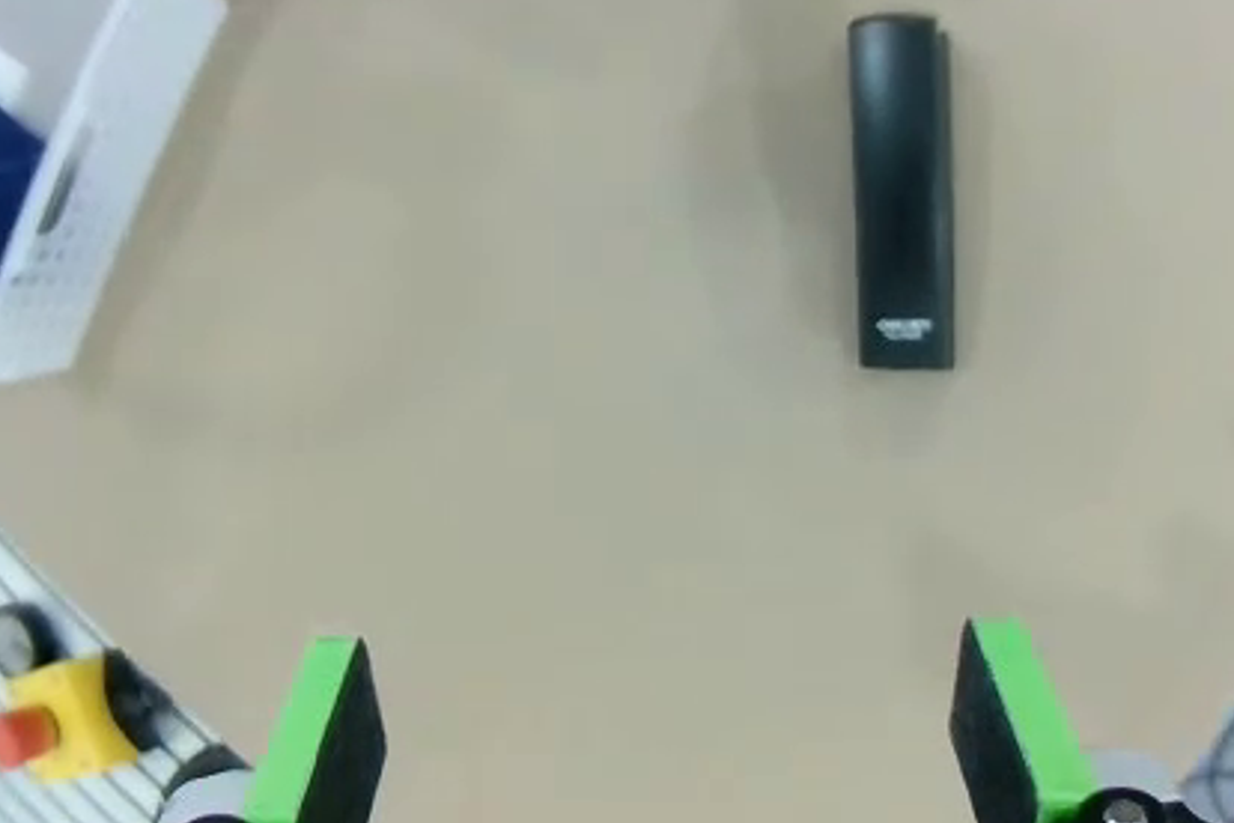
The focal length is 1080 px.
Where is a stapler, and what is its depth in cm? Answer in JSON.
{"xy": [901, 186], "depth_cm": 32.4}
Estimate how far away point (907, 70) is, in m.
0.314
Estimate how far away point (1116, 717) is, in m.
0.347
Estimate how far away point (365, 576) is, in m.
0.428
